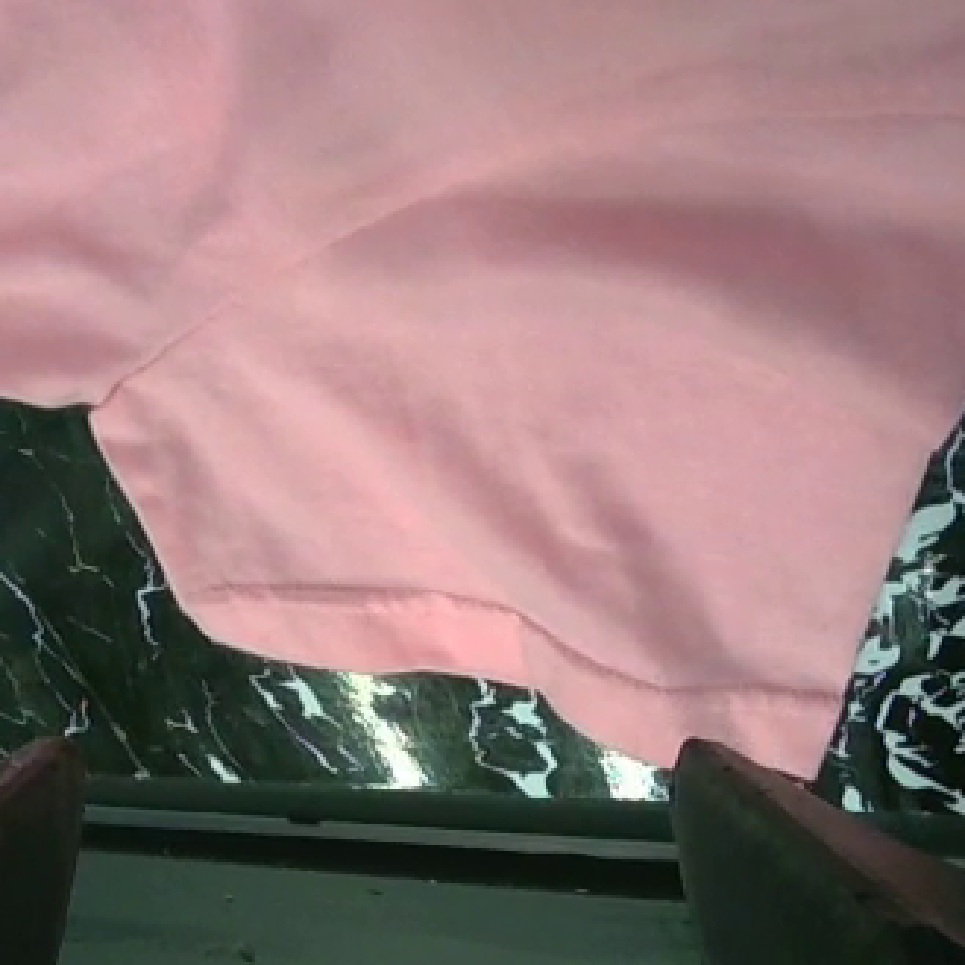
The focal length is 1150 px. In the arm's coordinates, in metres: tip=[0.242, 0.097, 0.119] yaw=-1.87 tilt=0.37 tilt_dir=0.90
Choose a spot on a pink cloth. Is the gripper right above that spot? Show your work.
Pink cloth: at (523, 277)
Going straight down, the gripper lands at: (571, 351)
Offset right in the picture ≈ -0.010 m
Offset up in the picture ≈ 0.015 m
Picture right, in the arm's axes = (cos(yaw), sin(yaw)) = (cos(-1.87), sin(-1.87)) = (-0.295, -0.956)
Picture up, in the arm's axes = (-sin(yaw), cos(yaw)) = (0.956, -0.295)
Move = offset right × picture right + offset up × picture up = -0.010 × (-0.295, -0.956) + 0.015 × (0.956, -0.295) = (0.017, 0.005) m
Target = tip + move = (0.242, 0.097) + (0.017, 0.005) = (0.259, 0.102) m
Distance to move = √(0.017² + 0.005²) = 0.018 m
Lined up (within 0.02 m)? 0.018 < 0.02, so yes
